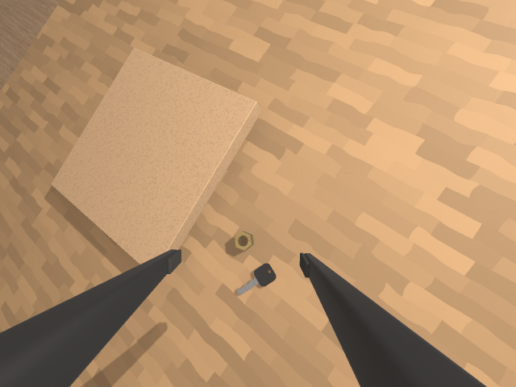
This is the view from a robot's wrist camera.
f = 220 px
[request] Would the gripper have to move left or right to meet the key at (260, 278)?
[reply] Right.
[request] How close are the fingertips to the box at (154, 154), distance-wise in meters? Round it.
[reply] About 0.22 meters.
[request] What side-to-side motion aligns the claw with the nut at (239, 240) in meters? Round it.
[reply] 0.01 meters left.
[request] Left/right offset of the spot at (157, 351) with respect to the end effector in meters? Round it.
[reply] 0.11 meters left.
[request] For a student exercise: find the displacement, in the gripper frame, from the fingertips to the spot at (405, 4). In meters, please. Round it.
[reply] 0.19 meters right, 0.26 meters up, 0.13 meters forward.
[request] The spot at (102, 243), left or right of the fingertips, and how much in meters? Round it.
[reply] 0.21 meters left.
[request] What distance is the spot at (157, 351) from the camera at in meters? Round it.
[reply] About 0.27 meters.
